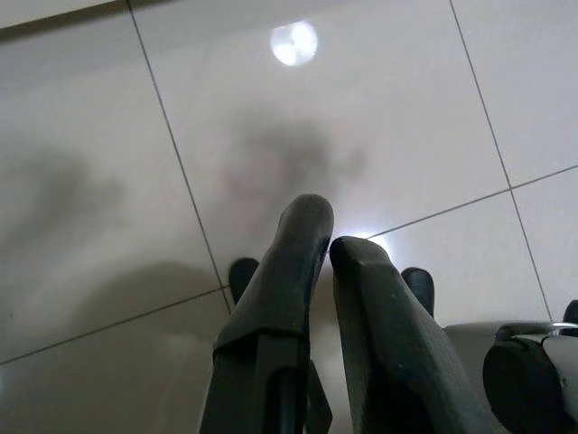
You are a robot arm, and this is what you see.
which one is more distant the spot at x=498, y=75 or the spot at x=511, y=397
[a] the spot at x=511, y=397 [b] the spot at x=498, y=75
b
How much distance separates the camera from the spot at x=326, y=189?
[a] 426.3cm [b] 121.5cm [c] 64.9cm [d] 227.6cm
c
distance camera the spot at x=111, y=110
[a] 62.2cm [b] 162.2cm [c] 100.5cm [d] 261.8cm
a
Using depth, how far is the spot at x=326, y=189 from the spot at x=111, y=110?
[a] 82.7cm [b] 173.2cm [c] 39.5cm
c
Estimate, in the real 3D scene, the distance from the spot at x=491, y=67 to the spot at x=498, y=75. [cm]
2.0cm.
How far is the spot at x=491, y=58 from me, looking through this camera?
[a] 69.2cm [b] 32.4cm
a
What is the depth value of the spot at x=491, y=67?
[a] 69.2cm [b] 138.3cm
a
